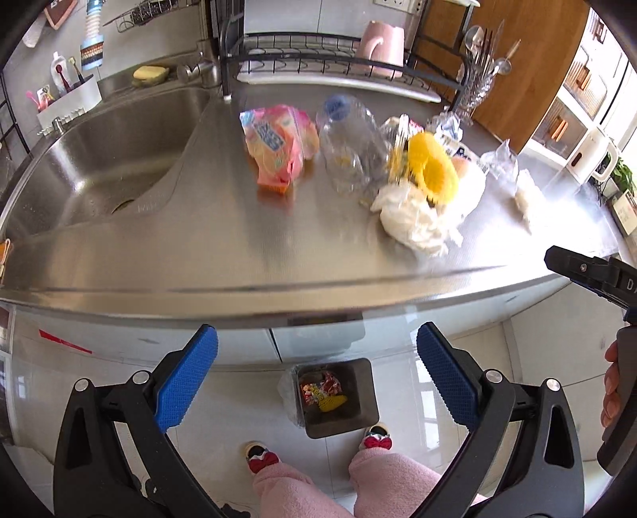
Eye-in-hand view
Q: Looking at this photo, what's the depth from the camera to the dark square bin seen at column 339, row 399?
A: 68.9 cm
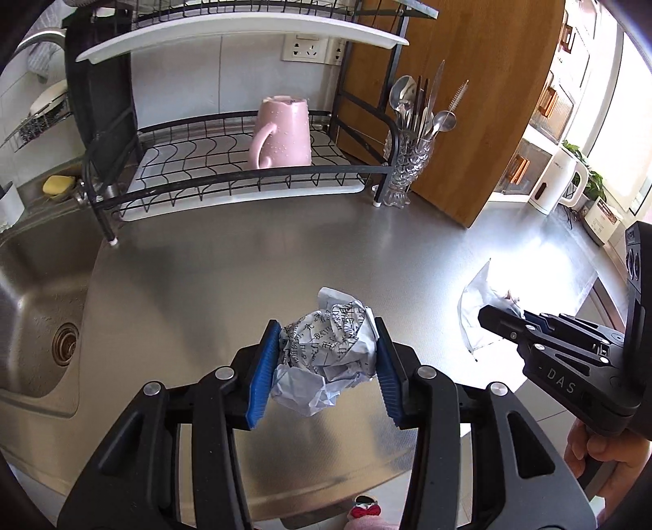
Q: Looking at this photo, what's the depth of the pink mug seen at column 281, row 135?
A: 28.8 cm
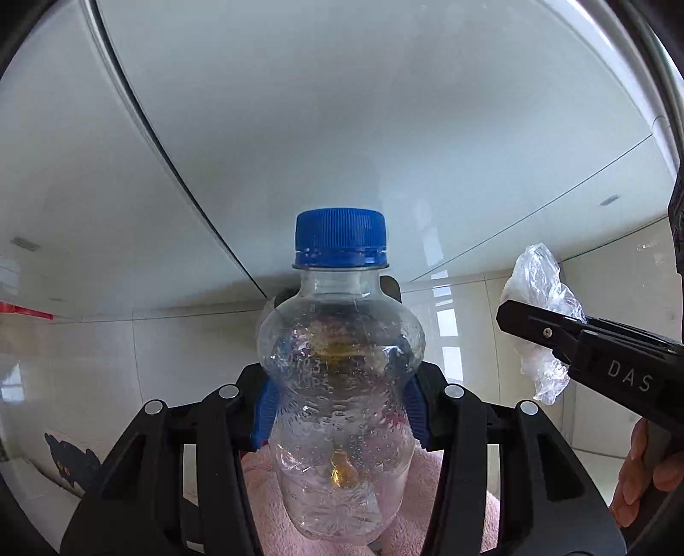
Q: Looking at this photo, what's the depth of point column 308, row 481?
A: 8.5 cm
